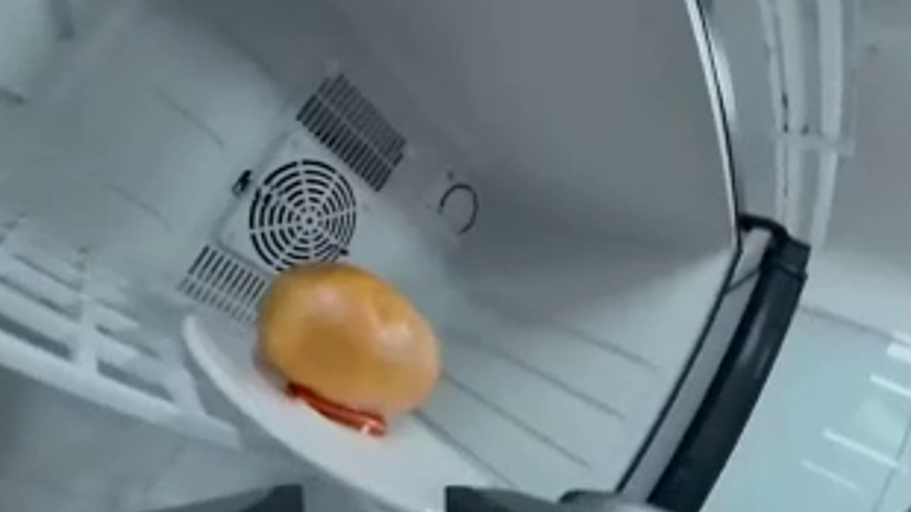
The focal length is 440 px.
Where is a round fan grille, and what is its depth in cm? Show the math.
Position in the image: (304, 213)
Edge pixels: (251, 222), (355, 203)
Apparent size = √((355 - 251)² + (222 - 203)²) = 106 px
Actual size ≈ 7.1 cm
Depth = focal length × actual size / apparent size = 440 × 7.1 / 106 = 29.5 cm
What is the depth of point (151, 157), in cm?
21.9
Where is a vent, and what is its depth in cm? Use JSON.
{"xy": [342, 113], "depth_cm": 27.6}
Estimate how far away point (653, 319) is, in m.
0.285
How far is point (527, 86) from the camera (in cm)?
24.7
